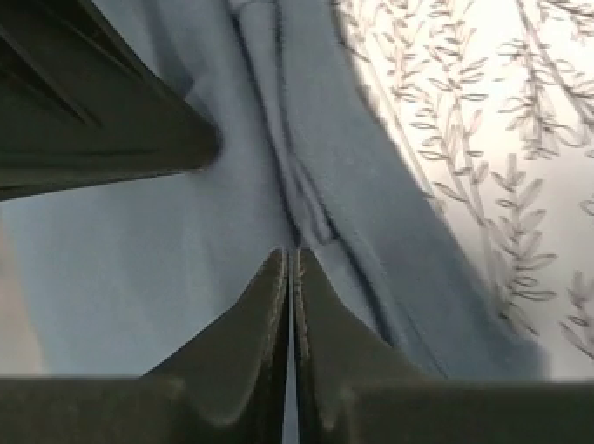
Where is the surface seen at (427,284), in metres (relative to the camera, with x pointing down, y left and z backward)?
(0.015, -0.032, -0.171)

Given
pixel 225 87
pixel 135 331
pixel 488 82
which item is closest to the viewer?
pixel 488 82

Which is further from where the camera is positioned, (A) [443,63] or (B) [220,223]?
(B) [220,223]

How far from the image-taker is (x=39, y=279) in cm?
29.3

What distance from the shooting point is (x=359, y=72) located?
0.594ft

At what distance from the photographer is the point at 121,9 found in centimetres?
21.7

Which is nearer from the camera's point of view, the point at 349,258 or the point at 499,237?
the point at 499,237

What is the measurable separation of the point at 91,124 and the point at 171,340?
0.100 m

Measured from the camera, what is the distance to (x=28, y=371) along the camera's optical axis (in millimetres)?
491

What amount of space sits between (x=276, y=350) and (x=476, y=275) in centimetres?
8.2

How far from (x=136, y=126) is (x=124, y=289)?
97 mm

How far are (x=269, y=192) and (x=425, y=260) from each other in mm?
50

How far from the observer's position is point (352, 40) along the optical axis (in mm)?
181

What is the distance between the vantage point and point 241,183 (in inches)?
7.71

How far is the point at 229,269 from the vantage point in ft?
0.669

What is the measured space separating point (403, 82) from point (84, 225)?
0.147 meters

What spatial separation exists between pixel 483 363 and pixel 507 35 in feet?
0.247

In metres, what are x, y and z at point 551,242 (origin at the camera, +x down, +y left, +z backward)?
(0.004, -0.054, -0.146)

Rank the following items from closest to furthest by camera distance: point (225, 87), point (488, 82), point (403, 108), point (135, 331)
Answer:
1. point (488, 82)
2. point (403, 108)
3. point (225, 87)
4. point (135, 331)

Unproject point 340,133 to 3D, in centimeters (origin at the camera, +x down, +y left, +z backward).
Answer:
(-2.4, -1.2, -18.6)

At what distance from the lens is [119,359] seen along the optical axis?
26.2 centimetres

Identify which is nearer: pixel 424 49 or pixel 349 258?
pixel 424 49

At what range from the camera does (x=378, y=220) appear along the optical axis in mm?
179
